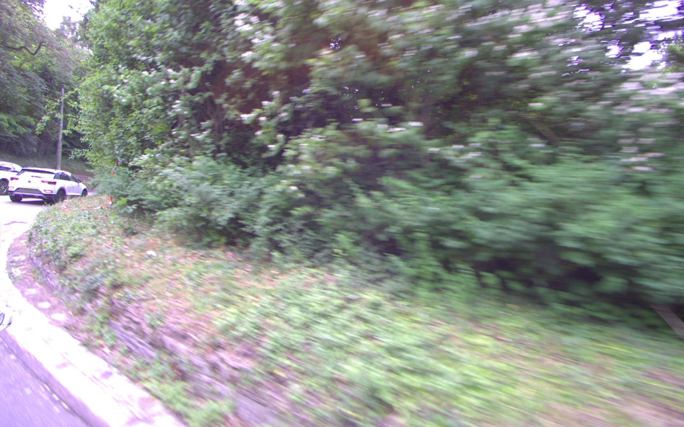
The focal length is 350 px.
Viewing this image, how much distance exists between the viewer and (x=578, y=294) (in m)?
2.58

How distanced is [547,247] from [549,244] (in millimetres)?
40

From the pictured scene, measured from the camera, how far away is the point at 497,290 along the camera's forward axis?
263 cm

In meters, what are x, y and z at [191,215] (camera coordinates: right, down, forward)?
(-1.92, -0.09, 4.44)

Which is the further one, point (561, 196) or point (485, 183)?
point (485, 183)

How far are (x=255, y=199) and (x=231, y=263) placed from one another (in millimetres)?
771

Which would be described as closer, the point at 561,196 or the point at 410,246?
the point at 561,196

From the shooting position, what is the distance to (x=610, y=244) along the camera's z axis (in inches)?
85.2

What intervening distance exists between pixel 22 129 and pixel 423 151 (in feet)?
126

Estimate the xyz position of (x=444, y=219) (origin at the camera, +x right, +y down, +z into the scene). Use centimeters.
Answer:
(81, -3, 282)

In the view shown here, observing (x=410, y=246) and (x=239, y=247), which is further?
(x=239, y=247)

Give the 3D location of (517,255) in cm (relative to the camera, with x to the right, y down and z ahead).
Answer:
(130, 23, 262)

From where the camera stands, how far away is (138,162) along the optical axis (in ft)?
20.4

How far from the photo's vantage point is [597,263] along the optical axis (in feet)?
7.87

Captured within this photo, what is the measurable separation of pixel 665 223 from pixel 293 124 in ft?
13.4

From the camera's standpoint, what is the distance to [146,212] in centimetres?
568

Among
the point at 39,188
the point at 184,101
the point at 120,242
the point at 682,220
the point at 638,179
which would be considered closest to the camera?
the point at 682,220

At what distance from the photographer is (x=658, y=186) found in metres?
2.43

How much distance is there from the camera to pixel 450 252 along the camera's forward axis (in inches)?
120

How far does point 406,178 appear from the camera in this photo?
128 inches

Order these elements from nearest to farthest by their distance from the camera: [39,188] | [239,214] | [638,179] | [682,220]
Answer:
1. [682,220]
2. [638,179]
3. [239,214]
4. [39,188]

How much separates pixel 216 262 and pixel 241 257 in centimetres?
27

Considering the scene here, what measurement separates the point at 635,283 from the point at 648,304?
266 millimetres
